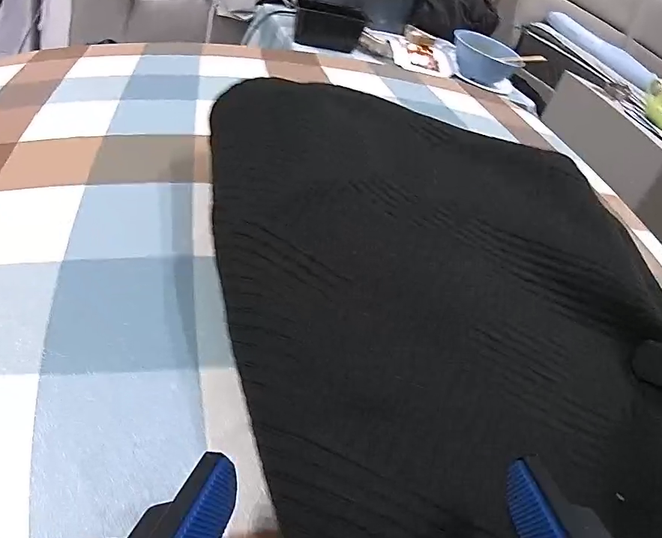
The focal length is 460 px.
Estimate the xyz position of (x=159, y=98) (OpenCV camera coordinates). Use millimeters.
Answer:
(-162, -164, 390)

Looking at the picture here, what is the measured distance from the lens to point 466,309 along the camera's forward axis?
224 millimetres

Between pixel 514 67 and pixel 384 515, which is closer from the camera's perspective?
pixel 384 515

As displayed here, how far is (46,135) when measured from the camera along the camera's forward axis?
1.018 ft

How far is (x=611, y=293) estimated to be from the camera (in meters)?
0.252

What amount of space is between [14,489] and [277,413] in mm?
110

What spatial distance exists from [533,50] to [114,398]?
260.6 centimetres

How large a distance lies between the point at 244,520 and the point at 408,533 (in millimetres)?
59

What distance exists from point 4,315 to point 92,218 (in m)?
0.084

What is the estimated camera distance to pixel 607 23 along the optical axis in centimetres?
226.8

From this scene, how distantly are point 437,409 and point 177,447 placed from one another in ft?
0.348

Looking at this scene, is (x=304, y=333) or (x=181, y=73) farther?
(x=181, y=73)

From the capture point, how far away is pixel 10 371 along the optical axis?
0.534ft

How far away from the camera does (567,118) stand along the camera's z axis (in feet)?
3.071

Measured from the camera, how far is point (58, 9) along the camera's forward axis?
134.2cm

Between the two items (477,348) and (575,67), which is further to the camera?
(575,67)

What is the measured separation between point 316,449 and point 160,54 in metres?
0.518

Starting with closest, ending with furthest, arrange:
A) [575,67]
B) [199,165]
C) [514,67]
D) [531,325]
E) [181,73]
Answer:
[531,325] < [199,165] < [181,73] < [514,67] < [575,67]

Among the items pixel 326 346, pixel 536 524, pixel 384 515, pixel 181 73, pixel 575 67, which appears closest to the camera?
pixel 536 524

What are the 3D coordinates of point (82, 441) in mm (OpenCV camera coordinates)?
(-99, 63, 150)

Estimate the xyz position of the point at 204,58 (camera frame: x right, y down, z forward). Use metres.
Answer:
(-0.157, -0.261, 0.504)

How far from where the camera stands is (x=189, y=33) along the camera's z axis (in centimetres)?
143.8

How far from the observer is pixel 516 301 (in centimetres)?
24.1
